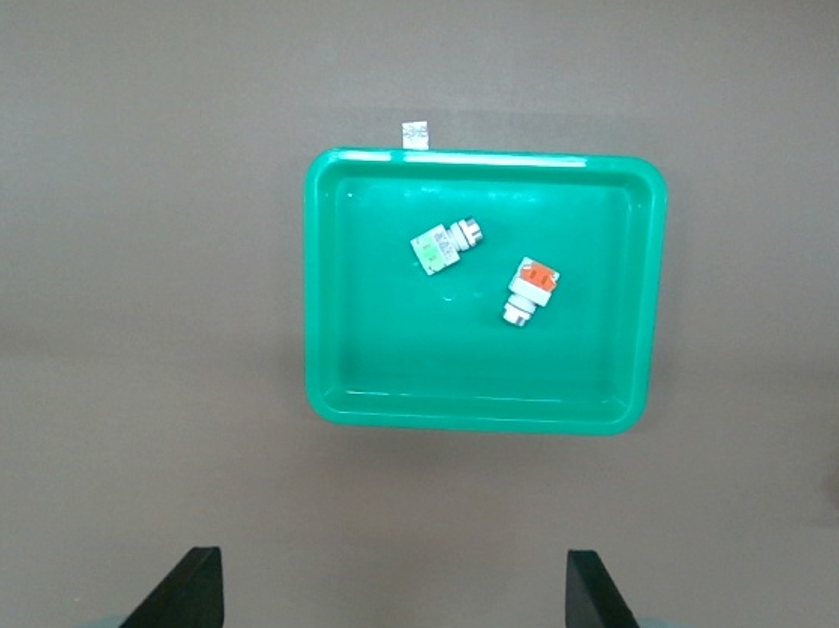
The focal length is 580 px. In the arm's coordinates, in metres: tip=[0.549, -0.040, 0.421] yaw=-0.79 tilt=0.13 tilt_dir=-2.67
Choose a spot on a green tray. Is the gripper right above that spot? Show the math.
Green tray: at (409, 349)
Going straight down, the gripper lands at: (439, 312)
Offset right in the image ≈ -0.031 m
Offset up in the image ≈ -0.037 m
Image right, in the arm's axes = (cos(yaw), sin(yaw)) = (cos(-0.79), sin(-0.79)) = (0.704, -0.710)
Image up, in the arm's axes = (-sin(yaw), cos(yaw)) = (0.710, 0.704)
Move = offset right × image right + offset up × image up = -0.031 × (0.704, -0.710) + (-0.037) × (0.710, 0.704) = (-0.048, -0.004) m
Target = tip + move = (0.549, -0.040) + (-0.048, -0.004) = (0.501, -0.044) m
Distance to move = √((-0.048)² + (-0.004)²) = 0.048 m
Lined up (within 0.02 m)? 0.048 ≥ 0.02, so no
